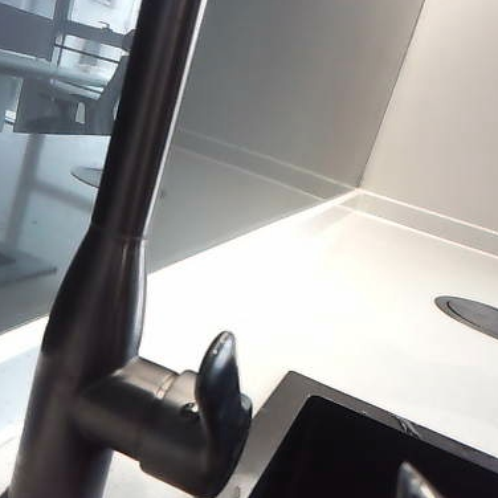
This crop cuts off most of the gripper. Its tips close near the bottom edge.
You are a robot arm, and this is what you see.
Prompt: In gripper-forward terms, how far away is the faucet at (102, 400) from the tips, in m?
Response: 0.115

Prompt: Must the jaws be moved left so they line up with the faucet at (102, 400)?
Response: Yes.

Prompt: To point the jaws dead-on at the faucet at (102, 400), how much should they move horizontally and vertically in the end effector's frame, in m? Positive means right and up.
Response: -0.038, -0.089

